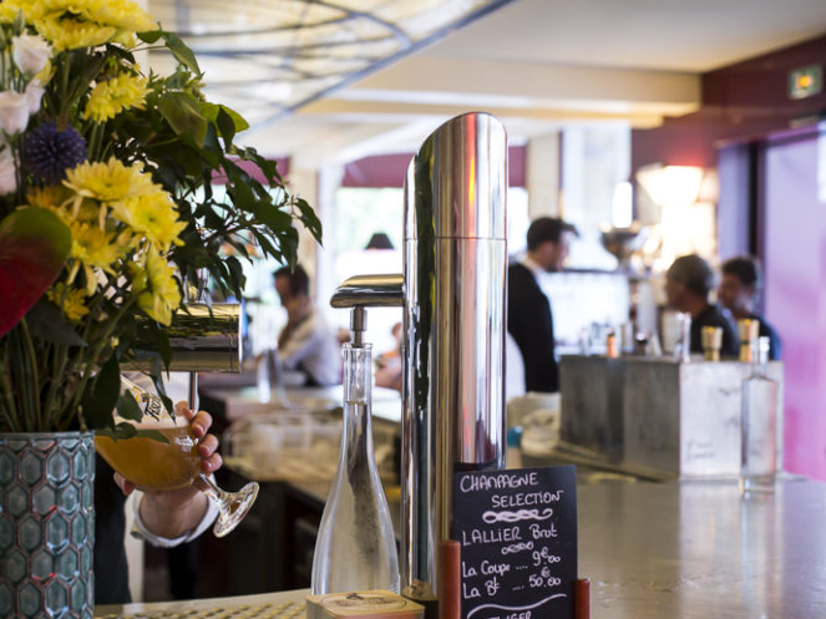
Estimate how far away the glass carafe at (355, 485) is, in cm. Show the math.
Edges: (354, 346), (354, 593)
Physical span ~ 20.1 cm
Apparent span = 593 - 346 = 247 px
Focal length ~ 1060 px
Distance = focal length * physical span / apparent span = 1060 * 20.1 / 247 = 86.3 cm
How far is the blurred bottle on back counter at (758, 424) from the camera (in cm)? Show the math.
Edges: (759, 337), (758, 492)
Physical span ~ 28.2 cm
Apparent span = sqrt((759 - 758)**2 + (492 - 337)**2) = 155 px
Distance = focal length * physical span / apparent span = 1060 * 28.2 / 155 = 192.9 cm
